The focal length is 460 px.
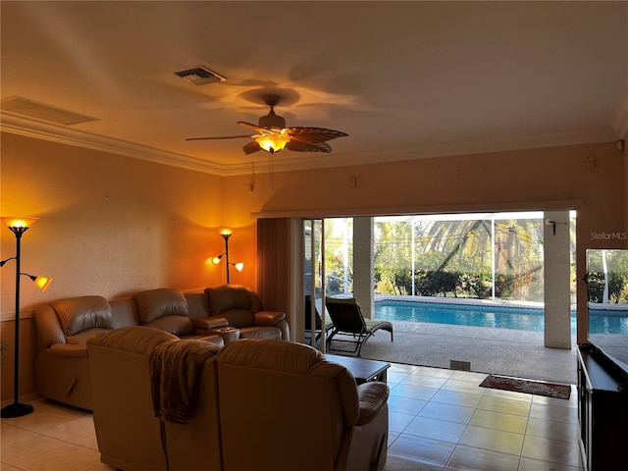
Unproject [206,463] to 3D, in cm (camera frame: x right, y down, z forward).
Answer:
(-61, 131, 261)

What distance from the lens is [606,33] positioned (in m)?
2.56

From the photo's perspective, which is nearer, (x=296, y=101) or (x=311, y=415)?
(x=311, y=415)

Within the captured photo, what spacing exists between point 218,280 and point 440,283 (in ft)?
23.6

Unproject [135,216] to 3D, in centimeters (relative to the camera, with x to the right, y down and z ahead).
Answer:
(-221, -24, 567)

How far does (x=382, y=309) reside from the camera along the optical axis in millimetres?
11742

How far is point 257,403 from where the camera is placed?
2391 millimetres

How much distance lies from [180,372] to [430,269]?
10.6 m

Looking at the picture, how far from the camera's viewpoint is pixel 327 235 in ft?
36.7

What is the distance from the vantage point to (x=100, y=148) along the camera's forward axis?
17.1ft

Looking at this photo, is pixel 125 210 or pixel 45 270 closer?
pixel 45 270

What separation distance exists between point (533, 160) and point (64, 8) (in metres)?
4.58

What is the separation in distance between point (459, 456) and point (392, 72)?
277 cm

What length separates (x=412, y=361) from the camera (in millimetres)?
6070

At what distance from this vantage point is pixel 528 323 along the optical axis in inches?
385

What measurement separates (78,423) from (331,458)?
275 centimetres

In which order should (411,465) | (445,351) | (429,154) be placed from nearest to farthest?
(411,465), (429,154), (445,351)

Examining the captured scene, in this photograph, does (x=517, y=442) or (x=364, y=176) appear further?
(x=364, y=176)

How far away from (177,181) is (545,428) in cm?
511

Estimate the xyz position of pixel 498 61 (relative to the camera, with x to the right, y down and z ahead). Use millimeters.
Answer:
(1196, -1126, 2947)

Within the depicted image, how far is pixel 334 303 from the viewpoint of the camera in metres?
6.88

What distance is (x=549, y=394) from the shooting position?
4613mm

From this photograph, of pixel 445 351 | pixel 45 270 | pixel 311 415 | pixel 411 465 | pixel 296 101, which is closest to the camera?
pixel 311 415
